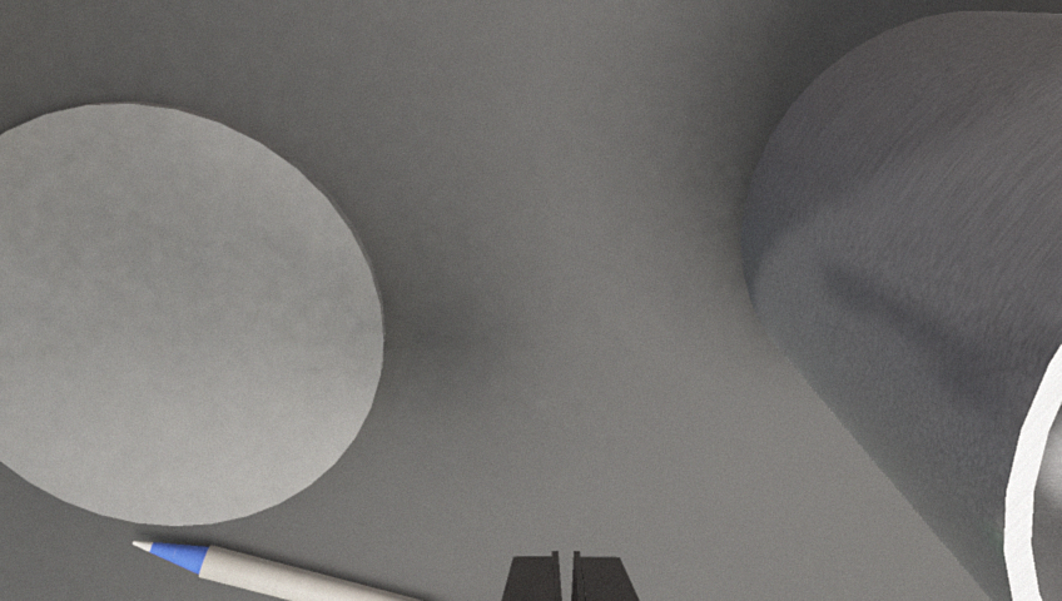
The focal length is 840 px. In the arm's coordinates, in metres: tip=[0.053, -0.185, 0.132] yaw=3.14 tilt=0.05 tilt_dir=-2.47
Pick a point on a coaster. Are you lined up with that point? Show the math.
Coaster: pixel (175, 316)
Where the gripper would land: (539, 410)
Error right in the picture ≈ -0.078 m
Error up in the picture ≈ 0.025 m
Picture right, in the arm's axes = (cos(yaw), sin(yaw)) = (cos(3.14), sin(3.14)) = (-1.000, 0.002)
Picture up, in the arm's axes = (-sin(yaw), cos(yaw)) = (-0.002, -1.000)
Move = error right × picture right + error up × picture up = -0.078 × (-1.000, 0.002) + 0.025 × (-0.002, -1.000) = (0.078, -0.025) m
Goal = tip + move = (0.053, -0.185) + (0.078, -0.025) = (0.131, -0.210) m
Distance to move = √(0.078² + (-0.025)²) = 0.082 m
Lined up (within 0.02 m)? 0.082 ≥ 0.02, so no
